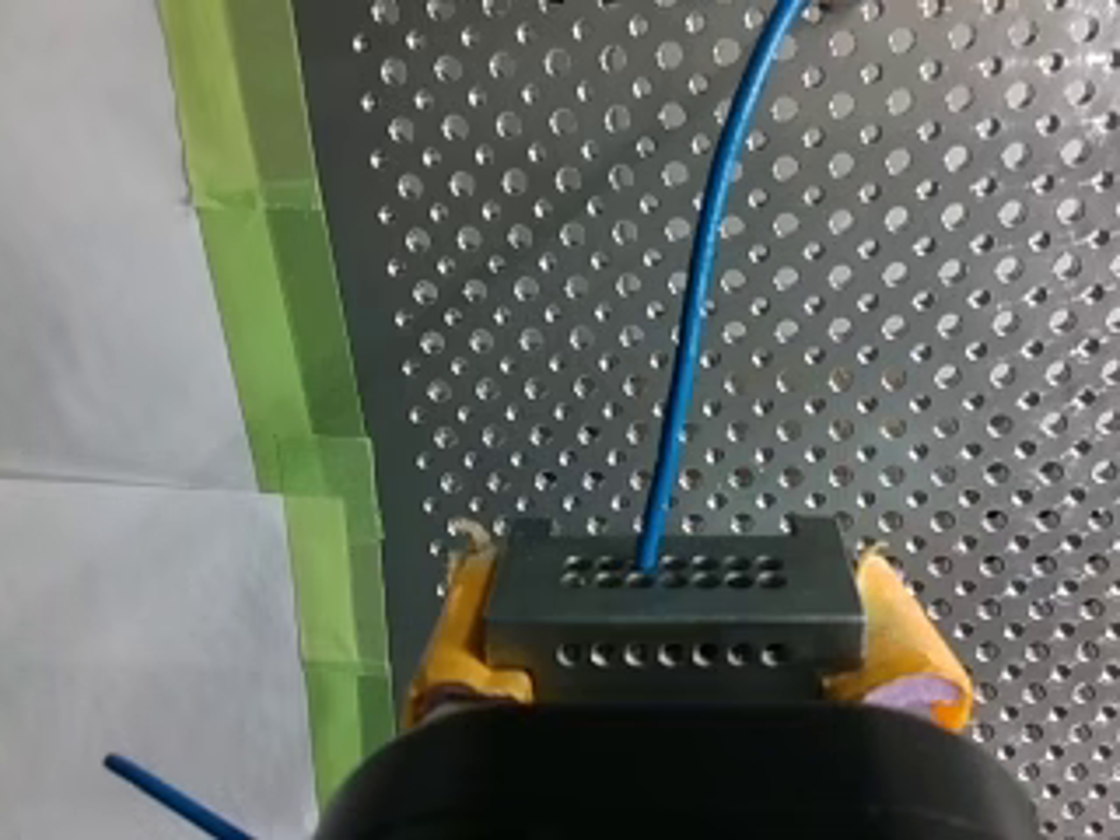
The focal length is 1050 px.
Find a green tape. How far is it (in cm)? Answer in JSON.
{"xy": [232, 36], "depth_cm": 38.3}
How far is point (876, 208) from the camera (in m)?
0.382
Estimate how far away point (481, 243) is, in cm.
40.1
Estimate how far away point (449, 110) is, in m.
0.384
